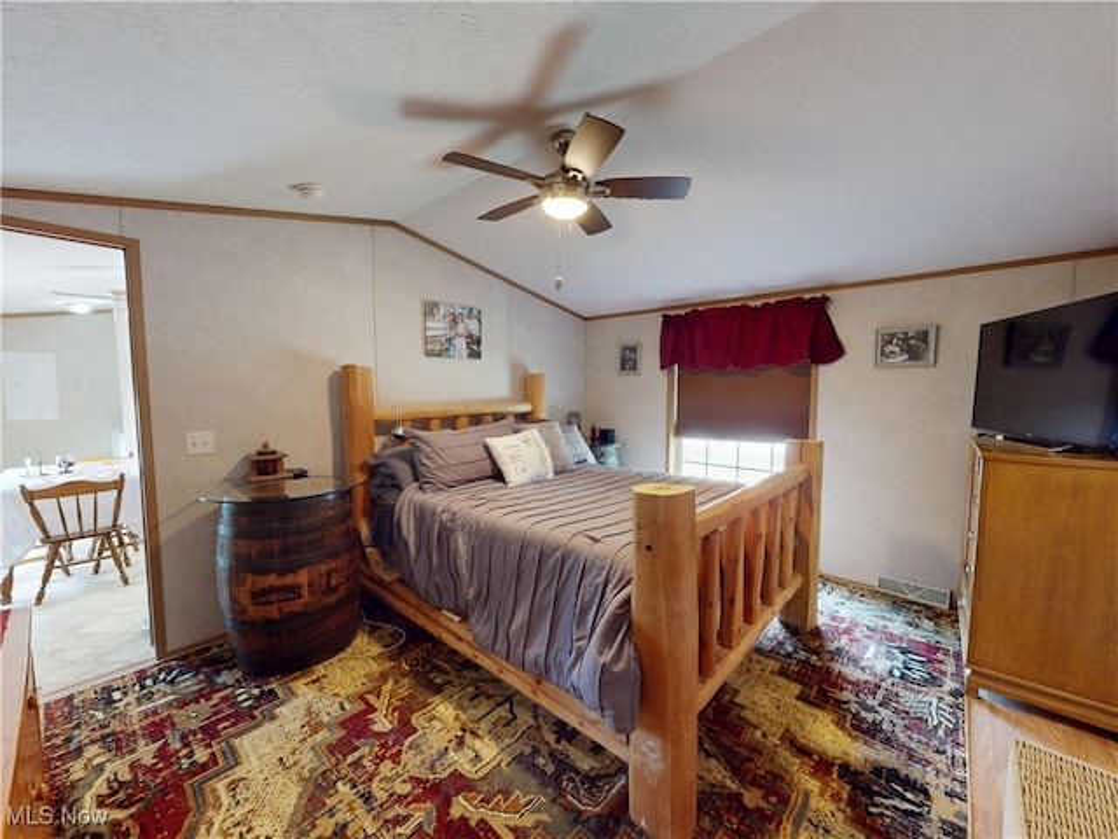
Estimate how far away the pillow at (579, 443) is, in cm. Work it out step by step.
Edges: (569, 424), (586, 464)
True size ≈ 31.9 cm
Apparent size = √((586 - 569)² + (464 - 424)²) = 43 px
Focal length ≈ 460 px
Depth = focal length · true size / apparent size = 460 · 31.9 / 43 = 341.3 cm
